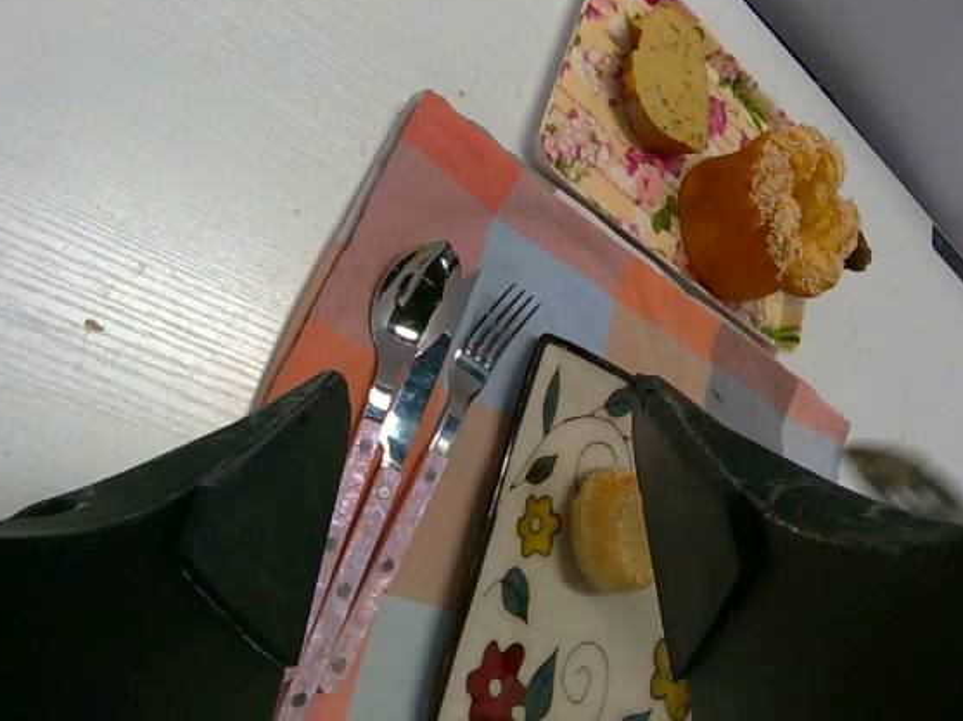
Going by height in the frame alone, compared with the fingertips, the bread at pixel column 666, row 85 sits higher.
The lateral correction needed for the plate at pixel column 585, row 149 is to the right.
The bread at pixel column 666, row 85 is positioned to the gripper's right.
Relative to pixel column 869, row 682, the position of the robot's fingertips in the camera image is higher.
